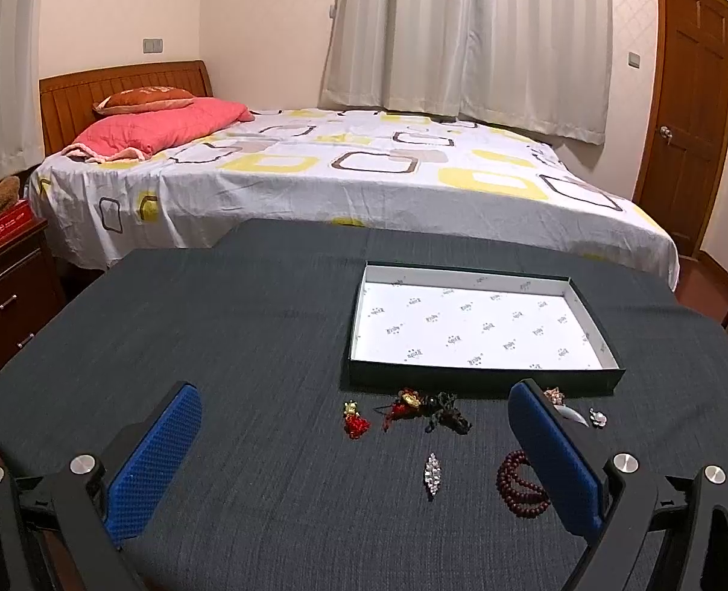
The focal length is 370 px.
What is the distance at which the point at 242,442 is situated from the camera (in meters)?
0.31

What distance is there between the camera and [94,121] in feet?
3.90

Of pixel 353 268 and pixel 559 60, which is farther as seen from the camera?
pixel 559 60

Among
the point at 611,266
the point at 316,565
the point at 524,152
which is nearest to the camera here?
the point at 316,565

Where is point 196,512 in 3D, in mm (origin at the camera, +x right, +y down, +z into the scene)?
(-136, 180, 245)

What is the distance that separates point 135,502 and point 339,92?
7.178 ft

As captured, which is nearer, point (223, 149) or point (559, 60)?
point (223, 149)

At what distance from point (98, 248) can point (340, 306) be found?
92.3 centimetres

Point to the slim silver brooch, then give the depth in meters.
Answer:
(433, 475), 0.294 meters

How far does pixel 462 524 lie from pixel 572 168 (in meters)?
2.25

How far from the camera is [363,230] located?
764 mm

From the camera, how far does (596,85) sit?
5.146 ft

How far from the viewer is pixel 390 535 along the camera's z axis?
24.8 cm

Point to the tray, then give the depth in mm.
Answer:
(483, 372), 360 mm

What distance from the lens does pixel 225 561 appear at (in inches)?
8.45

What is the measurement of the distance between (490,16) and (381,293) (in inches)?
73.83

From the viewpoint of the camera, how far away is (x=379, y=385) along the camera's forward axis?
1.250 ft

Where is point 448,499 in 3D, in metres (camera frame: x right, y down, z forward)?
(0.071, 0.172, 0.275)

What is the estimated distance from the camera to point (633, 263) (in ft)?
2.35
